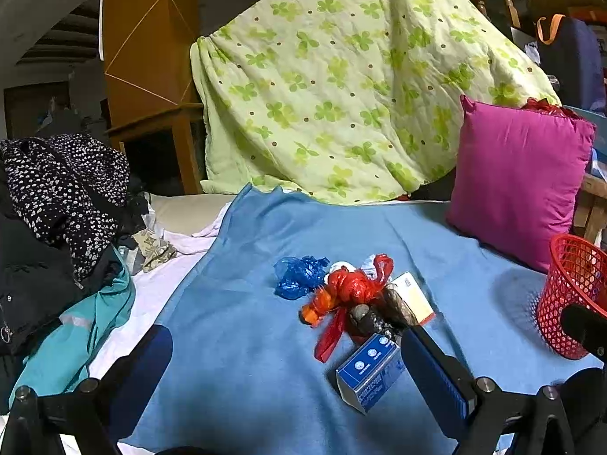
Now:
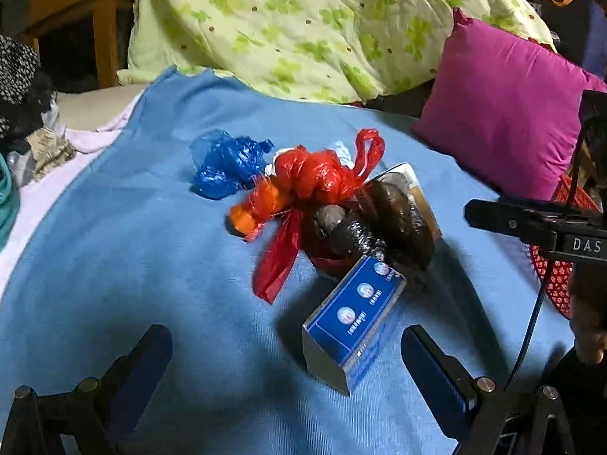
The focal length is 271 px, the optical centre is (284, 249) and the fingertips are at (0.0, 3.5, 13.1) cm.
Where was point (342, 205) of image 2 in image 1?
[367, 303]
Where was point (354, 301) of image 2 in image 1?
[364, 358]
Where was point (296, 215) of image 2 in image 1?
[342, 310]
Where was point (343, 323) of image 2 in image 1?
[357, 369]
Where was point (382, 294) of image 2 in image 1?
[381, 354]
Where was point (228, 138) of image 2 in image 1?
[299, 261]
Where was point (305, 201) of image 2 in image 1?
[346, 302]
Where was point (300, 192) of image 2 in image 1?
[342, 297]
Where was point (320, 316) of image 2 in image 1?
[345, 365]
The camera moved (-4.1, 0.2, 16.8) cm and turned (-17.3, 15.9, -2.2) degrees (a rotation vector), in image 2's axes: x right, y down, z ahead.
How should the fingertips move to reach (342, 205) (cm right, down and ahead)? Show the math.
Match in image 1: (367, 303)
Lens distortion: too large to triangulate
Depth ≈ 23.9 cm
Right of the camera = (x - centre x) · depth / focal length = (342 - 284) · 23.9 / 271 = 5.1 cm
Down from the camera = (y - centre y) · depth / focal length = (205 - 249) · 23.9 / 271 = -3.9 cm
From the fingertips = (right, down, depth) - fingertips = (5.1, -3.9, 23.9) - (0.0, 3.5, 13.1) = (5.1, -7.4, 10.8) cm
Between the fingers? no
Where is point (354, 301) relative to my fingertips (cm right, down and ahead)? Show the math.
Match in image 1: (364, 358)
Lens distortion: too large to triangulate
Depth ≈ 17.2 cm
Right of the camera ≈ 4.6 cm
Down from the camera ≈ 3.4 cm
From the fingertips = (right, down, depth) - fingertips = (4.6, 3.4, 17.2) - (0.0, 3.5, 13.1) = (4.6, -0.1, 4.1) cm
Between the fingers? no
